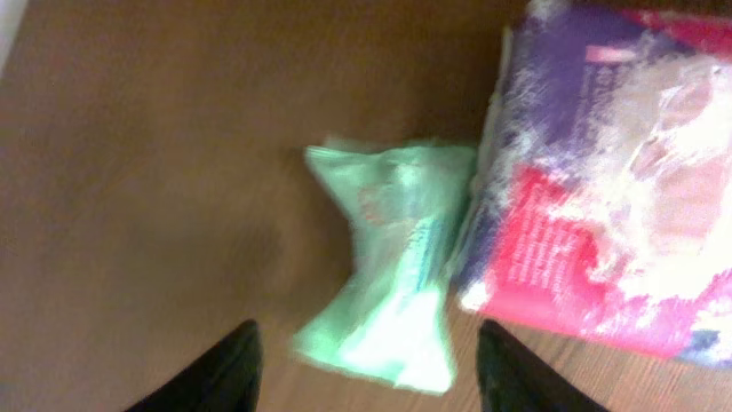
Check whether the end effector's approach axis comes within 3 centimeters of the teal packet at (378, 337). Write 1 for yes and 0 for no.
0

Tell me whether the jaws would still fall short of the teal packet once pushed 4 centimeters along their axis. Write 1 for yes and 0 for no.
1

